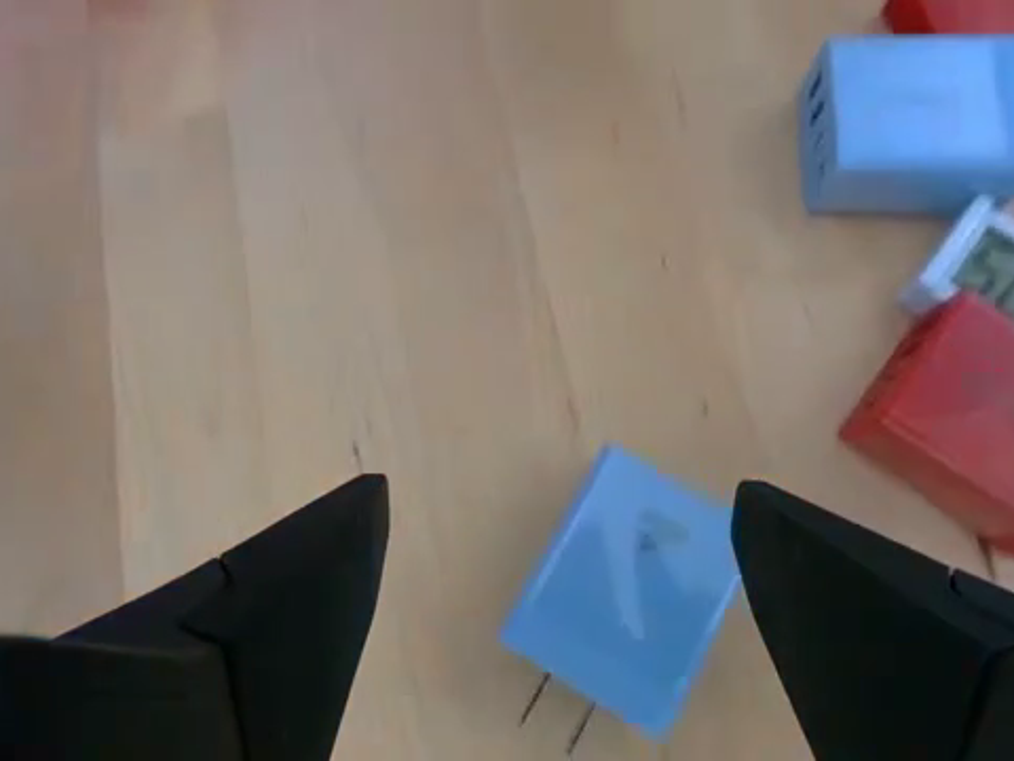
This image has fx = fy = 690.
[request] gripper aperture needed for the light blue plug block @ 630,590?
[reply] 4.2 cm or so.
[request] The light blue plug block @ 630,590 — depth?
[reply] That's 16.3 cm.
